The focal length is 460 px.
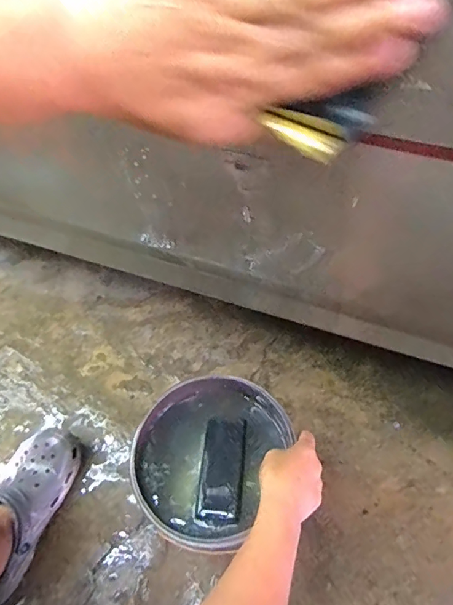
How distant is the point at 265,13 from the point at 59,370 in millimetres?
899

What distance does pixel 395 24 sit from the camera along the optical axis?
8.71 inches

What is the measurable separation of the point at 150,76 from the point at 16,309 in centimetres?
97.8

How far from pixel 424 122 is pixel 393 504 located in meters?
0.727

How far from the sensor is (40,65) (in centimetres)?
24.0

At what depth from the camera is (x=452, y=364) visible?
1.751 feet

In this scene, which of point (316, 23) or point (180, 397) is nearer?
point (316, 23)

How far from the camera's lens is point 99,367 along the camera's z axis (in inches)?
38.63

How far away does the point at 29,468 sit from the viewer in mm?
826

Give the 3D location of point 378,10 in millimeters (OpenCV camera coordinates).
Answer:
(72, -139, 219)

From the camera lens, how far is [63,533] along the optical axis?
82.1 centimetres

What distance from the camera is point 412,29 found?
0.220m

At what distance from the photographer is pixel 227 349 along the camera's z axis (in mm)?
984

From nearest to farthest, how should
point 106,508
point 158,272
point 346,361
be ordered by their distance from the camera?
point 158,272 < point 106,508 < point 346,361

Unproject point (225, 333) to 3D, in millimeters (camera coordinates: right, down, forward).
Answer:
(-1, 67, 1007)

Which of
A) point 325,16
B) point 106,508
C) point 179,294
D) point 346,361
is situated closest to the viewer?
point 325,16

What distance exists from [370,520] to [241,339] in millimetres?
419

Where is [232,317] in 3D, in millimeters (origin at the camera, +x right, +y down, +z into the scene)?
(14, 35, 1029)

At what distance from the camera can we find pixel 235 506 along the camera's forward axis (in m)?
0.627

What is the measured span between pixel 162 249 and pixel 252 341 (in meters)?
0.455

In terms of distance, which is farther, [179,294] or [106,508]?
[179,294]

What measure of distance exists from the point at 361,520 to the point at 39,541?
564 millimetres

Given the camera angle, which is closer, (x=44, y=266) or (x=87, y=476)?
(x=87, y=476)
